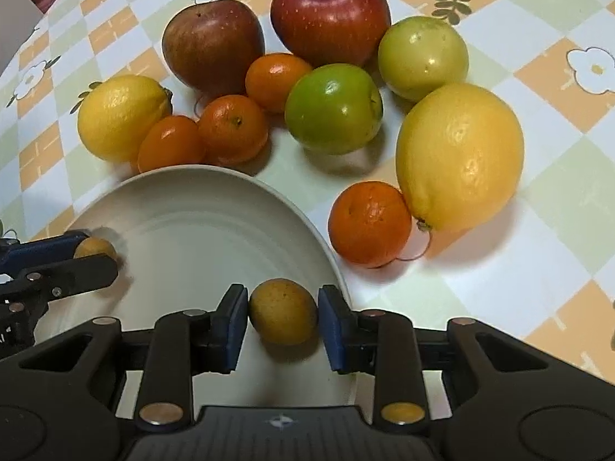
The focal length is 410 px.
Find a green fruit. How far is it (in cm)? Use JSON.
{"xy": [334, 108], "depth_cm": 18.7}
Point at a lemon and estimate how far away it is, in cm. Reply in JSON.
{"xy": [459, 140], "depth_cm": 14.5}
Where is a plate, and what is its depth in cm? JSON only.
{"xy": [190, 232], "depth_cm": 22.0}
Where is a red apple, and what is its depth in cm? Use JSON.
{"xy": [331, 16], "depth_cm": 20.1}
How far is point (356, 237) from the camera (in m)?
0.17
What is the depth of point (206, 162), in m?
0.23
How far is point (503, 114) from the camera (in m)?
0.14
